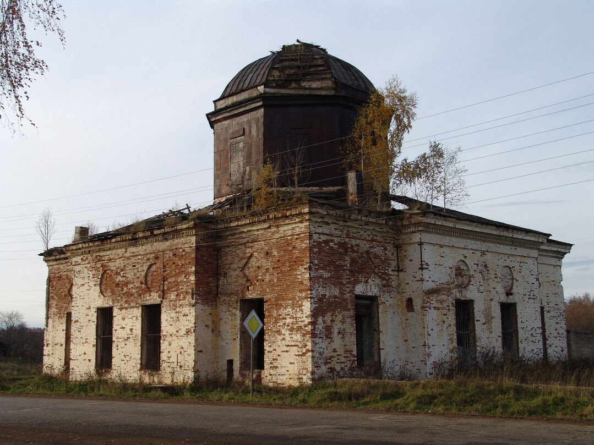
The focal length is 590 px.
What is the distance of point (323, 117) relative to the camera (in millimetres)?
19828

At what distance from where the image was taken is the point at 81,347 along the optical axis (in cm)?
1972

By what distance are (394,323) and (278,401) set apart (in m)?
4.54

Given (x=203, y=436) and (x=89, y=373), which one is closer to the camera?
(x=203, y=436)

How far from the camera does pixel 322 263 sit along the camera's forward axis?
588 inches

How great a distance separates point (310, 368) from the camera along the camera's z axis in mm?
14188

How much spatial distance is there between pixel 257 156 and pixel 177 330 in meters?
6.53

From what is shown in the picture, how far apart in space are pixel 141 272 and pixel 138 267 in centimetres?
24

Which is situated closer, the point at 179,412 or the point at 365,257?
the point at 179,412

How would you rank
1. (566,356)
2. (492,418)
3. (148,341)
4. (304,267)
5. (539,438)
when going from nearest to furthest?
(539,438), (492,418), (304,267), (148,341), (566,356)

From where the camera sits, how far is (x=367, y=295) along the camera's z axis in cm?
1587

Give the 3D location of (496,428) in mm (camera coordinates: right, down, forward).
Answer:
(3063, 3165, 9061)

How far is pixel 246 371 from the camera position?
632 inches

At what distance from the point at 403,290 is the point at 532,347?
574 cm

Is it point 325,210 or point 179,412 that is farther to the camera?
point 325,210

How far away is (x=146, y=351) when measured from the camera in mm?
17862

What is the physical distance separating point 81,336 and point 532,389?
47.1 ft

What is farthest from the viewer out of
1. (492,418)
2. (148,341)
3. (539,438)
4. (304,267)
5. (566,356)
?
(566,356)

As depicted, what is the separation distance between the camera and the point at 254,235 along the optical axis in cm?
1630

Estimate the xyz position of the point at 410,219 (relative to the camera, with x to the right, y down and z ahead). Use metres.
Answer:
(3.20, -0.08, 16.55)

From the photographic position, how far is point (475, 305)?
1756 centimetres

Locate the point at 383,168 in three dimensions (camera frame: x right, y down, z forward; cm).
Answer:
(288, -181, 1955)

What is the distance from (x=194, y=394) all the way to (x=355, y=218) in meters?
6.25
